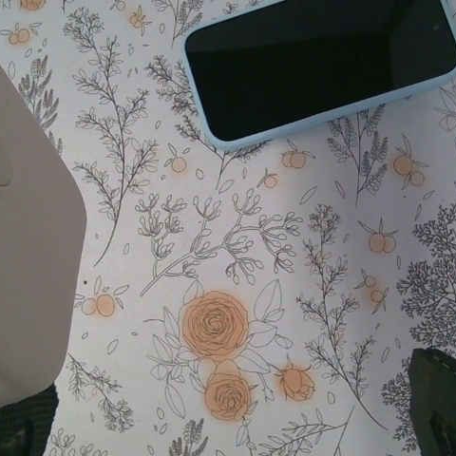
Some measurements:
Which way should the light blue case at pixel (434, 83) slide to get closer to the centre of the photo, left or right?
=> Left.
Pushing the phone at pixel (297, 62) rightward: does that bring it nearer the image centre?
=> No.
